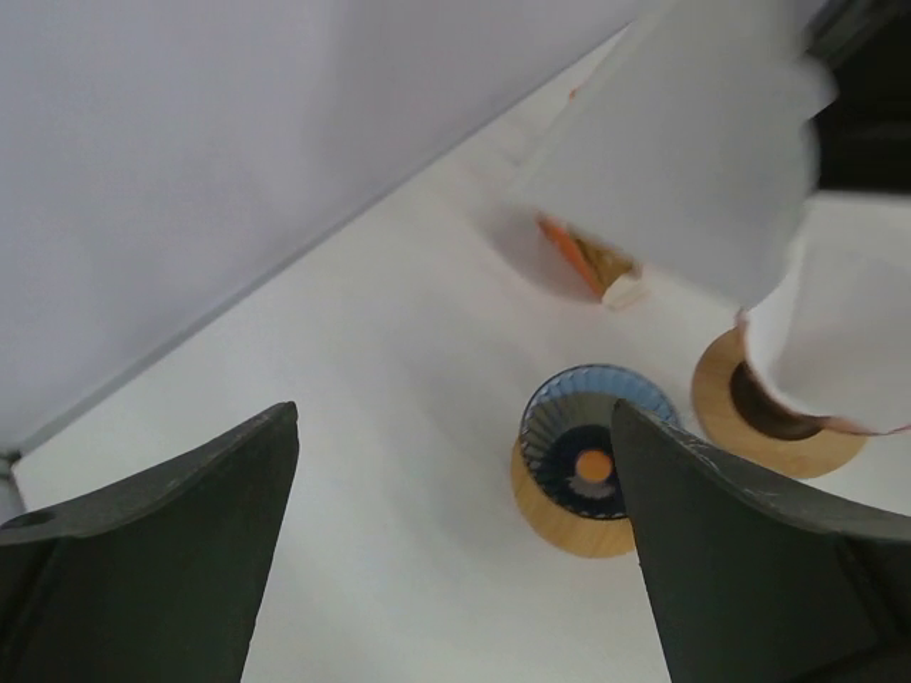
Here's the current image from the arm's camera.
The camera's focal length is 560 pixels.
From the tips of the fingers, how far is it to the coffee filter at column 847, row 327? I estimate 28.0 centimeters.
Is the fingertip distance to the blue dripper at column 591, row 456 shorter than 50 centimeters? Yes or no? yes
